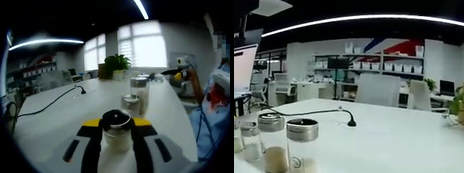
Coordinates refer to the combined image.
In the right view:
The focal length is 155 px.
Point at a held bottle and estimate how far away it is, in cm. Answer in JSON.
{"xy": [234, 140], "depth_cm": 34.5}
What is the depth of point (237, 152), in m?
0.356
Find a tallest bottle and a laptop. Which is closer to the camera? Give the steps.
Tallest bottle: at (301, 152), depth ≈ 24.7 cm
Laptop: at (234, 66), depth ≈ 69.3 cm
Depths: 24.7 < 69.3
Closer: tallest bottle
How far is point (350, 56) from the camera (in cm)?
540.0
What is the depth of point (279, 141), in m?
0.289
